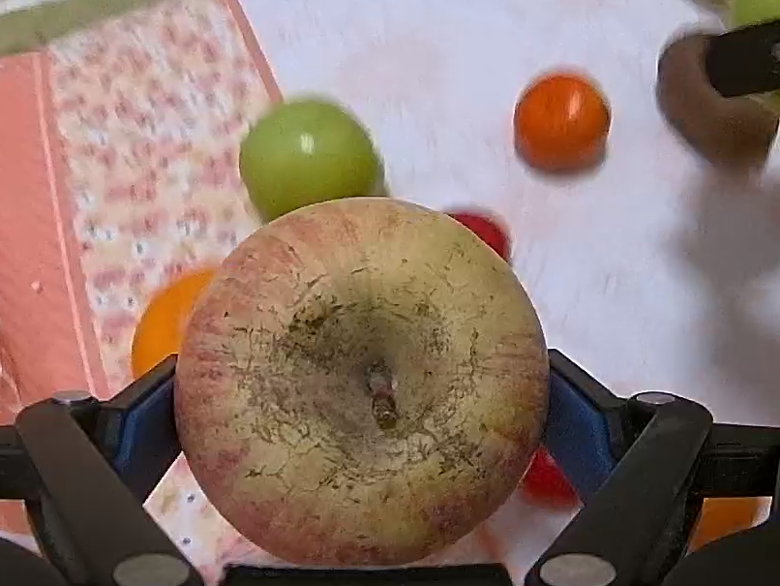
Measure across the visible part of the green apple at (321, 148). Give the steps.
True size ≈ 4.9 cm
Endpoints: (240, 170), (368, 137)
Apparent size = sqrt((368 - 240)^2 + (170 - 137)^2) = 132 px
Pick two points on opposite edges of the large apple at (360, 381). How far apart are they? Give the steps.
True size ≈ 6.3 cm
Endpoints: (175, 381), (547, 381)
Apparent size = 547 - 175 = 372 px
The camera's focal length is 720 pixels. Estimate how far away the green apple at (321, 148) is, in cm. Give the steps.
Distance = focal length * true size / apparent size = 720 * 4.9 / 132 = 26.7 cm
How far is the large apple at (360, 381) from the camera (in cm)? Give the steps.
Distance = focal length * true size / apparent size = 720 * 6.3 / 372 = 12.2 cm
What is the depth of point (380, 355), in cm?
11.4
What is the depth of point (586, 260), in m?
0.27
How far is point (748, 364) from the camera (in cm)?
23.7
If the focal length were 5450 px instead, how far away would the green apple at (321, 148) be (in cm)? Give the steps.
Distance = focal length * true size / apparent size = 5450 * 4.9 / 132 = 202.3 cm
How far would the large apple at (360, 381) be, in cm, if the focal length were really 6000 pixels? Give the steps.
Distance = focal length * true size / apparent size = 6000 * 6.3 / 372 = 101.6 cm
